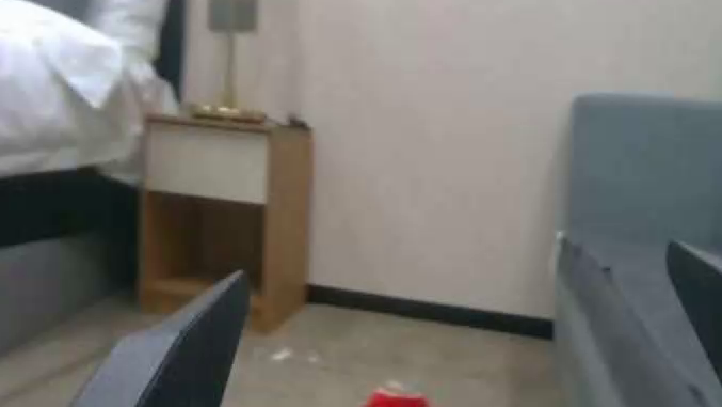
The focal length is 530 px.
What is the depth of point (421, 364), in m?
1.374
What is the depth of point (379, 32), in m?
1.695
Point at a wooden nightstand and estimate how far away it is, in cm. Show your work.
Position in the image: (227, 185)
Edges: (140, 217), (308, 231)
Size in pixels = sqrt((308 - 140)^2 + (231 - 217)^2) = 169 px
True size: about 48.5 cm
Depth = focal length * true size / size in pixels = 530 * 48.5 / 169 = 152.1 cm
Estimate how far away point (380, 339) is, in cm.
153.3
